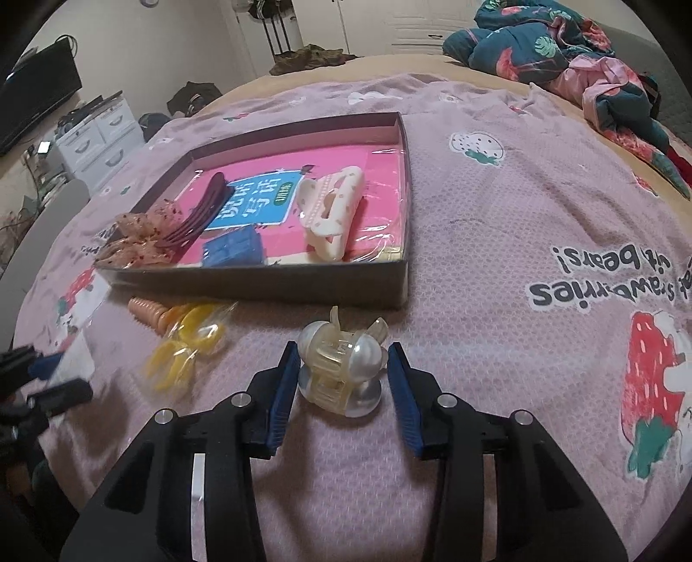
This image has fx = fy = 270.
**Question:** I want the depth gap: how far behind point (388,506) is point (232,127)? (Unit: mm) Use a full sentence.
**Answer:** The depth gap between point (388,506) and the farther point (232,127) is 314 millimetres.

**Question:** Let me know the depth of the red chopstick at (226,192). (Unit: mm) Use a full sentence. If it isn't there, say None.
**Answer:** None

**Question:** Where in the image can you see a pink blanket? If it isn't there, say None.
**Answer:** (498,268)

